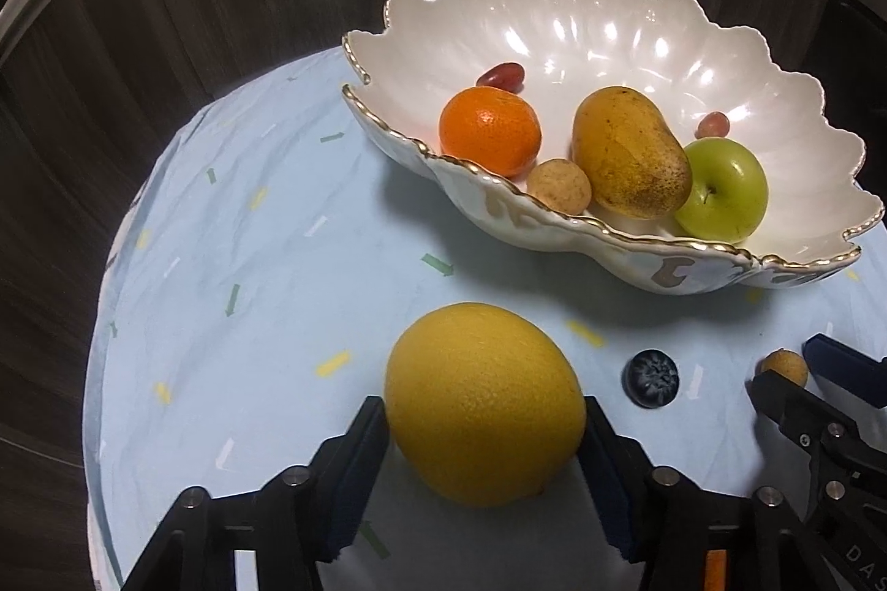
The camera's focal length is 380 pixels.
depth of the yellow fruit seen at (485, 409)
Measure in meters. Answer: 0.085 metres.
Let me know whether the yellow fruit seen at (485, 409) exceeds 0.094 metres in width. True or false? Answer: False
